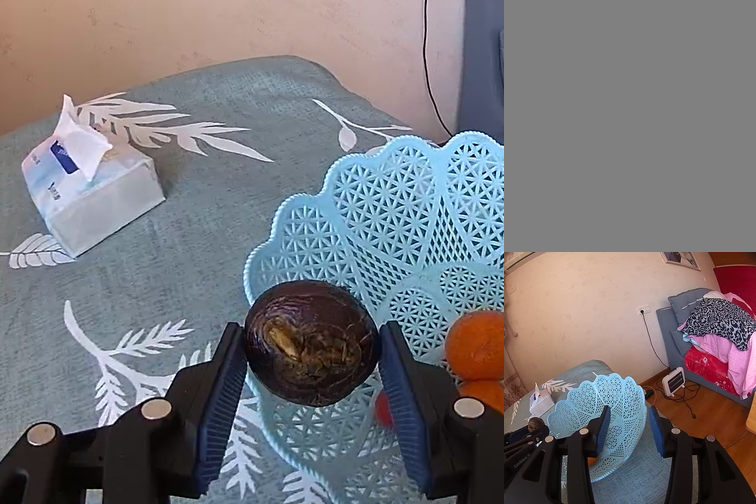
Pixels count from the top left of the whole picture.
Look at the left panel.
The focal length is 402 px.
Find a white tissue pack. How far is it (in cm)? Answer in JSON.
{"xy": [90, 205], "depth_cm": 25.5}
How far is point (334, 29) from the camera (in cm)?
111.0
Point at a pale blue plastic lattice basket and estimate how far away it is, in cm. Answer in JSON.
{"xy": [479, 224], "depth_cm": 23.2}
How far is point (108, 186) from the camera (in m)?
0.260
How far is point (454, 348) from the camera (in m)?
0.160
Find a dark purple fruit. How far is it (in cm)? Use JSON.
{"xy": [312, 352], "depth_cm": 10.5}
